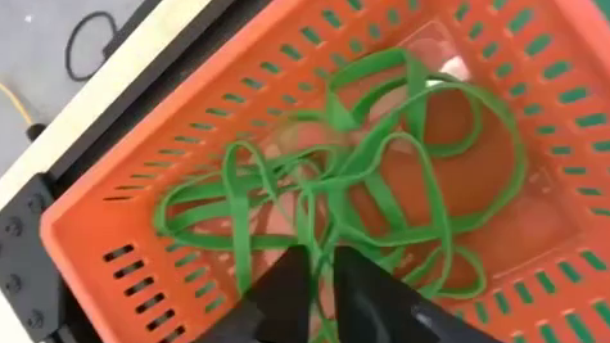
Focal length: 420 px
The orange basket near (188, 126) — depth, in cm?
approximately 12.2 cm
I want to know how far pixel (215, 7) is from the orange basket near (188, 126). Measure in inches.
approximately 2.1 in
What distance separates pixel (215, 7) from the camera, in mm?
approximately 149 mm
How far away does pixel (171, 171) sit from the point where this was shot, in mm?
approximately 143 mm
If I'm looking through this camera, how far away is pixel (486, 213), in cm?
approximately 13.6 cm
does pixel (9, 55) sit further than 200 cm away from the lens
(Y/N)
N
